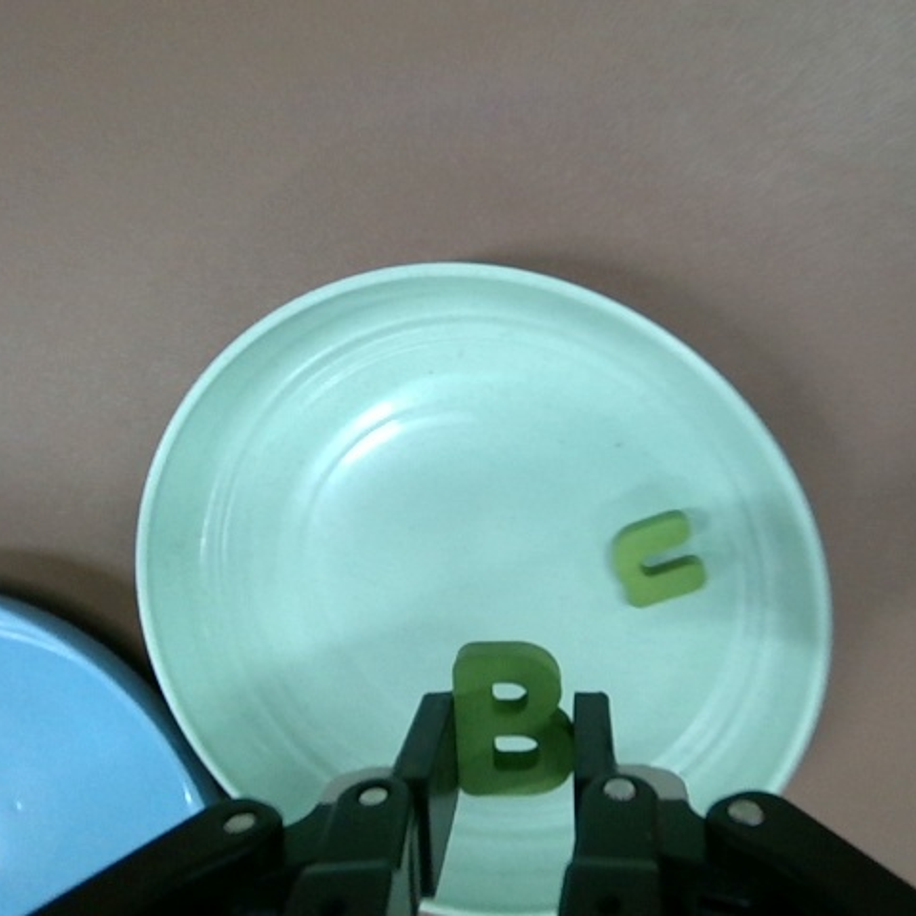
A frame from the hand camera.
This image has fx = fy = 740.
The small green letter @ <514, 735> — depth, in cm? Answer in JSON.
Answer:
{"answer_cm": 15.1}
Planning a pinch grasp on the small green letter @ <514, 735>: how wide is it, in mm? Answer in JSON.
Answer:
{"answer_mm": 22}
